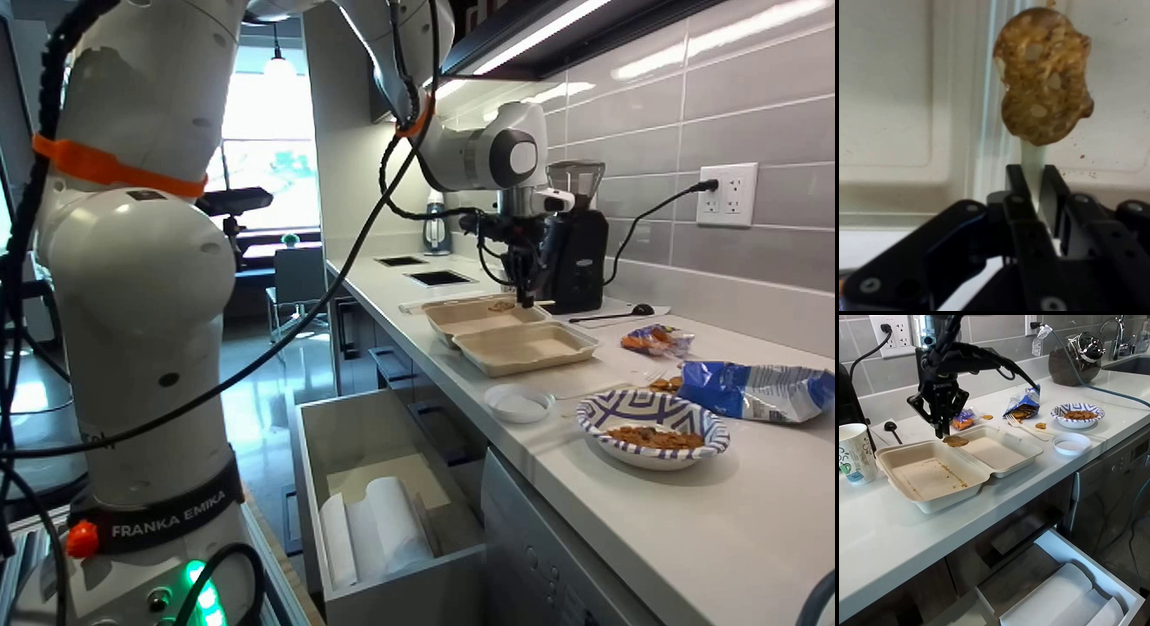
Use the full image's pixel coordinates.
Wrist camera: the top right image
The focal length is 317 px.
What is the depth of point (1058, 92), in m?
0.138
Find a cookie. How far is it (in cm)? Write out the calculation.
Pixel: (1045, 77)
Endpoints: (1000, 78), (1086, 74)
Span in pixels = √((1086 − 1000)² + (78 − 74)²) = 86 px
Actual span ≈ 3.7 cm
Distance from the camera = focal length × actual span / span in pixels = 317 × 3.7 / 86 = 13.6 cm
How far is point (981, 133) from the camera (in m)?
0.189
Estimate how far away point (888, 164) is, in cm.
23.0
